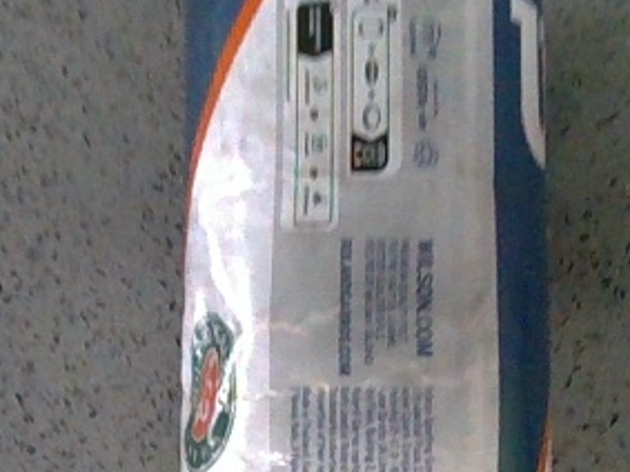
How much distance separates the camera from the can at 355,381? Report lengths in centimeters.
14.9 cm, roughly.
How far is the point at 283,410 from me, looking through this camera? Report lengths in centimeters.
It's about 15.0 cm away.
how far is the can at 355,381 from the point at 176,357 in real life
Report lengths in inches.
Looks like 3.5 in.
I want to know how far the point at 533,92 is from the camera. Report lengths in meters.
Looks like 0.172 m.
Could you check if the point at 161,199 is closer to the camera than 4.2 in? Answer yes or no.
no
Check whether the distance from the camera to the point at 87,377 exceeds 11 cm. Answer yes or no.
yes
